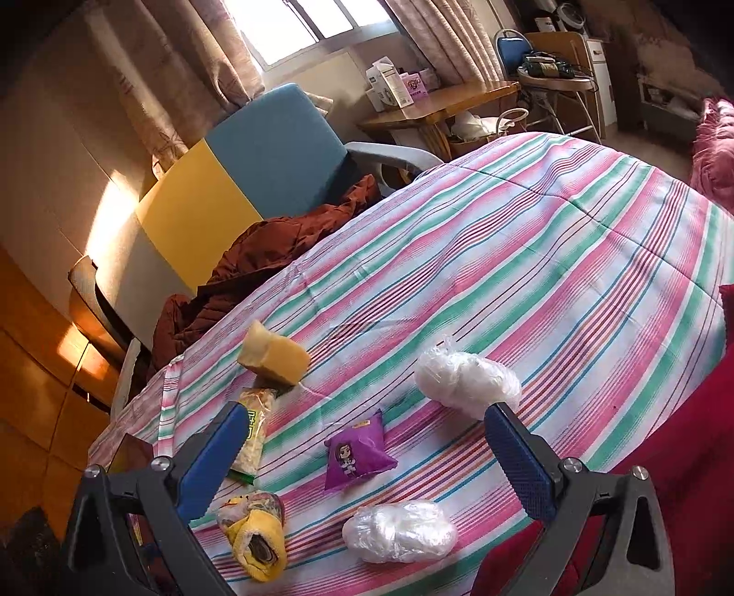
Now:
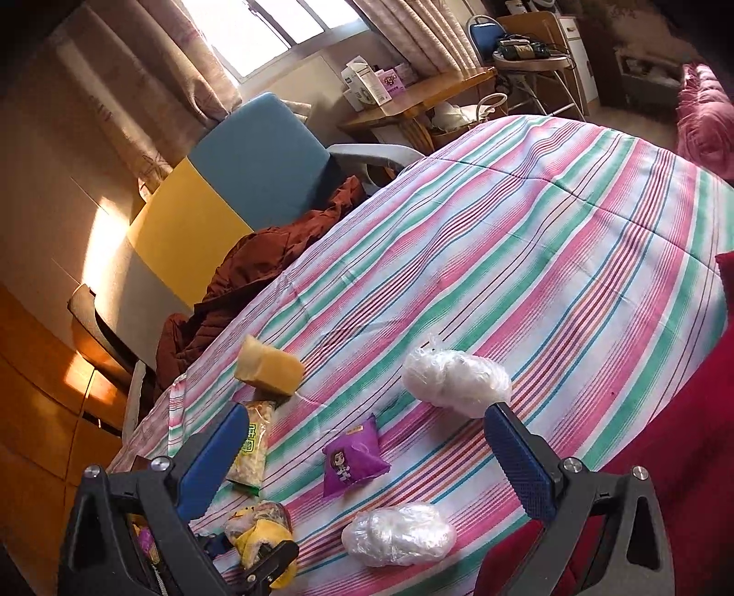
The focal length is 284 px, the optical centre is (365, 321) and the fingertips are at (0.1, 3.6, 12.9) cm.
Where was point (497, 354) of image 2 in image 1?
[506, 360]
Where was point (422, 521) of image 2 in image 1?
[426, 519]
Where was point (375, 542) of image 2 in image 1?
[378, 538]
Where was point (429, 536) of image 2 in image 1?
[433, 534]
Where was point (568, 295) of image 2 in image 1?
[578, 311]
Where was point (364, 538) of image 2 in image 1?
[367, 533]
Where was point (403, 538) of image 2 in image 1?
[406, 535]
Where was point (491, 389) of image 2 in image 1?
[503, 392]
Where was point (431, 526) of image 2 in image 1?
[435, 524]
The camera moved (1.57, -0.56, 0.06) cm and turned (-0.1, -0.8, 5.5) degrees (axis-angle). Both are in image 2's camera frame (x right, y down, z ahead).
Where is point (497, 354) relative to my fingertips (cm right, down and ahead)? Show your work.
In image 1: (506, 360)
Lens distortion: too large to triangulate
Depth ≈ 19.9 cm
Right of the camera ≈ 10.0 cm
Down from the camera ≈ 2.5 cm
From the fingertips = (right, down, depth) − fingertips = (10.0, 2.5, 19.9) − (0.1, 3.6, 12.9) = (9.9, -1.1, 7.0) cm
Between the fingers? no
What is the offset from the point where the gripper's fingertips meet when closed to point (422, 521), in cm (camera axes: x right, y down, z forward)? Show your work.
In image 1: (426, 519)
Lens distortion: too large to triangulate
Depth ≈ 13.2 cm
Right of the camera ≈ 3.3 cm
Down from the camera ≈ 11.6 cm
From the fingertips = (right, down, depth) − fingertips = (3.3, 11.6, 13.2) − (0.1, 3.6, 12.9) = (3.2, 8.0, 0.3) cm
Between the fingers? no
